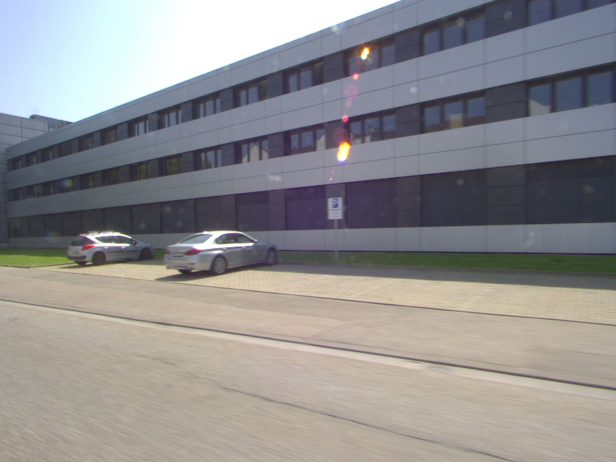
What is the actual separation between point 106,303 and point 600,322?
9.90 metres

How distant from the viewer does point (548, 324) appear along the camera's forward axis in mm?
6274

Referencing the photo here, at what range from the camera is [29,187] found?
43640mm

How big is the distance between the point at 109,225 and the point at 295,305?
30.6m

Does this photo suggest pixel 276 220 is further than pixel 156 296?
Yes

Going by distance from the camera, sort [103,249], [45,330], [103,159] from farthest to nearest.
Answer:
1. [103,159]
2. [103,249]
3. [45,330]

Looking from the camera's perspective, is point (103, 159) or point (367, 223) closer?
point (367, 223)

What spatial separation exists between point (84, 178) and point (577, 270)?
38.6 m

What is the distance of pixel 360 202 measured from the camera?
781 inches

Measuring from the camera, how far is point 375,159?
19024 millimetres

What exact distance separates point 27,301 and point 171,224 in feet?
63.3

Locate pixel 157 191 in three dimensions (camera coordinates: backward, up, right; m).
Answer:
(-29.45, 2.79, -11.10)

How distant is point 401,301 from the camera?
8.31 m

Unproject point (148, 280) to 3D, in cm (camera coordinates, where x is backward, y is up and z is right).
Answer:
(-1321, -160, -530)

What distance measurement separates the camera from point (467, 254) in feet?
54.8

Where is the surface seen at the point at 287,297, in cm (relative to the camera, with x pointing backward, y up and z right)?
(-937, -152, -48)

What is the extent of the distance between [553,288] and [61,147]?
141 ft

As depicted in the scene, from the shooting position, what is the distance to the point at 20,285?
12.9m

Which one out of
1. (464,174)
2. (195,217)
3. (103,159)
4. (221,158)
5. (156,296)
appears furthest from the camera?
(103,159)

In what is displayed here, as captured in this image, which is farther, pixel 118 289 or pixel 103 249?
pixel 103 249

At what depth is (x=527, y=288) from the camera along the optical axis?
9.19 meters

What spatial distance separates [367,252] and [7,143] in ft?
160

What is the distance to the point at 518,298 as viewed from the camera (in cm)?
820
